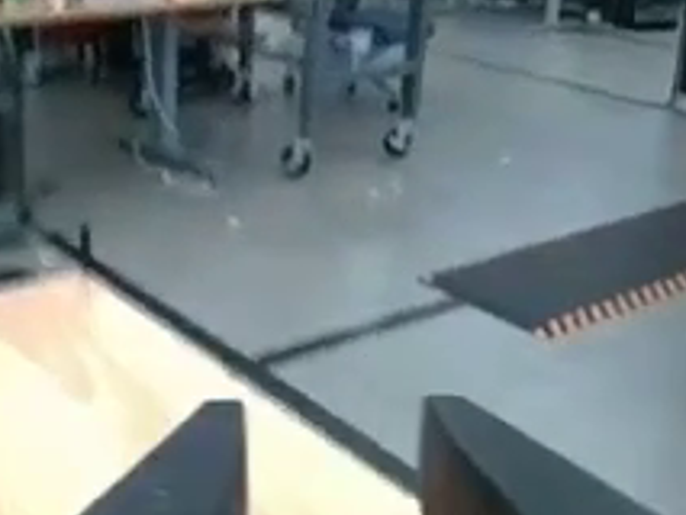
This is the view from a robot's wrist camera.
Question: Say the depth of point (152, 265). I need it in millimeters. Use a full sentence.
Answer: Point (152, 265) appears at a camera distance of 3115 mm.

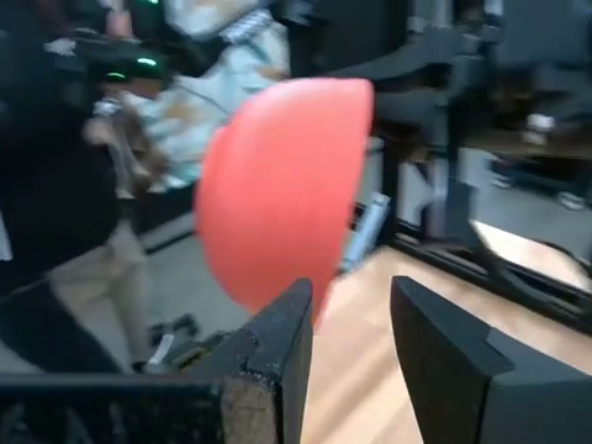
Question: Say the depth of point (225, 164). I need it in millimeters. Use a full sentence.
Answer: Point (225, 164) appears at a camera distance of 179 mm.

